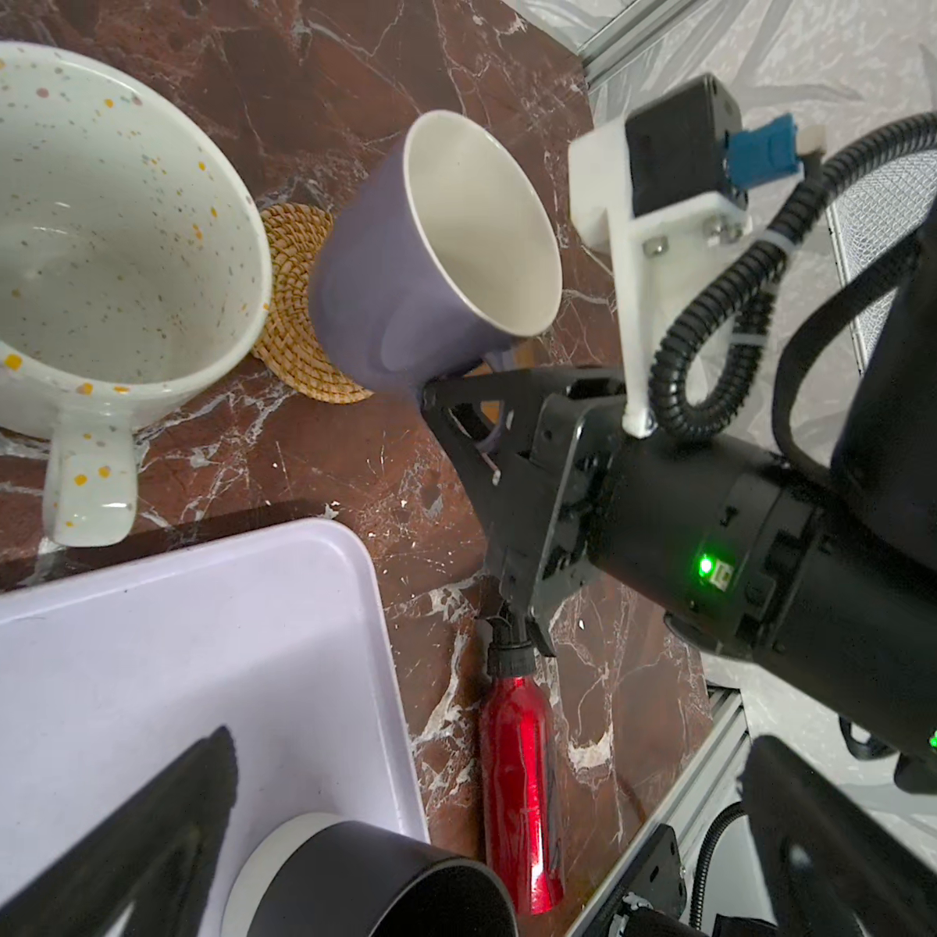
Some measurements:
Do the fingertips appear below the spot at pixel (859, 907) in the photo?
No.

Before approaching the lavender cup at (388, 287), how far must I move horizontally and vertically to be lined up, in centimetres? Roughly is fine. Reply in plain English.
3 cm left and 5 cm up should do it.

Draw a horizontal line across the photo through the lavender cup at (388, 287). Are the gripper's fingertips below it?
Yes.

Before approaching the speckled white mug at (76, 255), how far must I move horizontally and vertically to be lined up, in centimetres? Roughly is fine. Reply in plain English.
16 cm left and 6 cm up should do it.

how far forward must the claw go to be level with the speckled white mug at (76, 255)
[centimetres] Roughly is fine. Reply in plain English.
17 cm forward.

